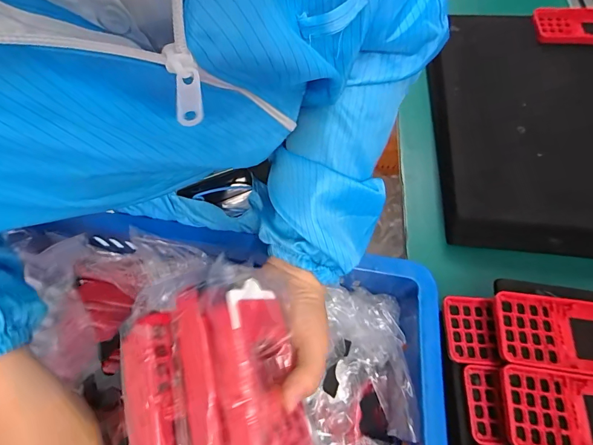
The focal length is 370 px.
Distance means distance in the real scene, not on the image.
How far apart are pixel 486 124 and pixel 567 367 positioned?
27.8 centimetres

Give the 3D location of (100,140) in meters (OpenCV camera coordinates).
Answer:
(-0.102, -0.043, 0.183)

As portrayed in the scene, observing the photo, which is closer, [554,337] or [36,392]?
[36,392]

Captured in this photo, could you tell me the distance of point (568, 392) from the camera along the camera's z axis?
330 millimetres

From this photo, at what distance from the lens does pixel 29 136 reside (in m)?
0.162

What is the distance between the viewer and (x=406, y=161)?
1.703ft

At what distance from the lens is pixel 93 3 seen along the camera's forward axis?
12.8cm

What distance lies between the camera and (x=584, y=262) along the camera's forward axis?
44.8 centimetres

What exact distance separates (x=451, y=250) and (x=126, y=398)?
0.376m

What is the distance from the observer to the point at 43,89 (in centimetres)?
14.9

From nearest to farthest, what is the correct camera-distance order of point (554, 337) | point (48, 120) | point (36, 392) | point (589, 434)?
point (48, 120) < point (36, 392) < point (589, 434) < point (554, 337)

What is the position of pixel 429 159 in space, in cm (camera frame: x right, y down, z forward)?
(18.7, -9.1, 51.8)

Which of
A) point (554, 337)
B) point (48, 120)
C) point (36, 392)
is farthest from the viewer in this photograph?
point (554, 337)

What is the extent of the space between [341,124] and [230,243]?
191 millimetres

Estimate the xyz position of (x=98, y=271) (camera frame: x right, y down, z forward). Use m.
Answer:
(-0.239, 0.056, 0.436)

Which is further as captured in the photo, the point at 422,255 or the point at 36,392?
the point at 422,255

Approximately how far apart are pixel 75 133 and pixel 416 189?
42.0 centimetres

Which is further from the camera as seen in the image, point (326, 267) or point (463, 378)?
point (463, 378)

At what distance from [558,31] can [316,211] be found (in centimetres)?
50.1

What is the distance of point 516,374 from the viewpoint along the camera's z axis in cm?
34.0

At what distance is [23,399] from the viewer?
0.247 m

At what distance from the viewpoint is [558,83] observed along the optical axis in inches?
18.98

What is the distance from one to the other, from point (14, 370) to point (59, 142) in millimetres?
177
